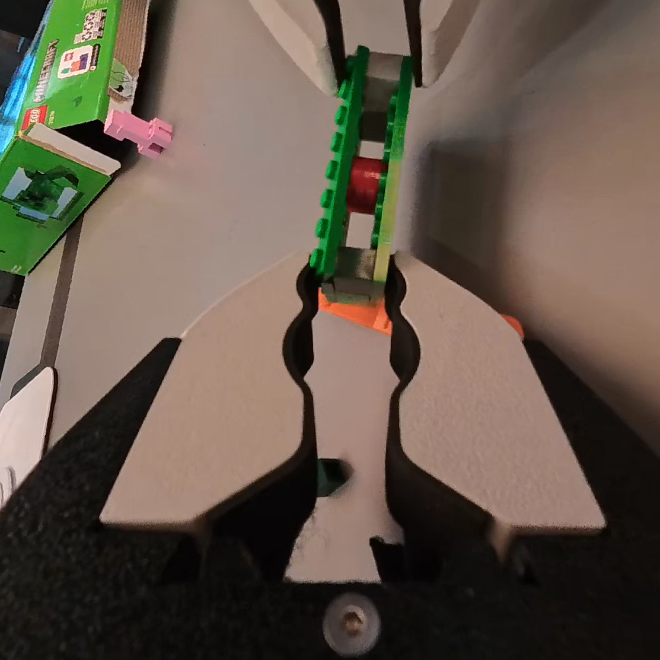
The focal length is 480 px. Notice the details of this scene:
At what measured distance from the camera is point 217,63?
1.012 feet

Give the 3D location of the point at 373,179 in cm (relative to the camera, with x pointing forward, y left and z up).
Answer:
(12.4, -1.2, 4.1)

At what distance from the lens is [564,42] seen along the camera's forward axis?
126mm

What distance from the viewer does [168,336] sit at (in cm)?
26.8

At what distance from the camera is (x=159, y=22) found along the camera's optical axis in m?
0.437

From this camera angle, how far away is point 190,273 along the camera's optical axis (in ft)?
0.879

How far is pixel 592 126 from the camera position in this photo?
0.382 ft

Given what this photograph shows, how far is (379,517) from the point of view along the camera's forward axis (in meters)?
0.142

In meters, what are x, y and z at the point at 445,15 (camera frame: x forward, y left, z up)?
(0.105, -0.027, 0.074)

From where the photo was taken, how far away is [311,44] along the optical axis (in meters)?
0.113

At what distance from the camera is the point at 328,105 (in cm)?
20.5
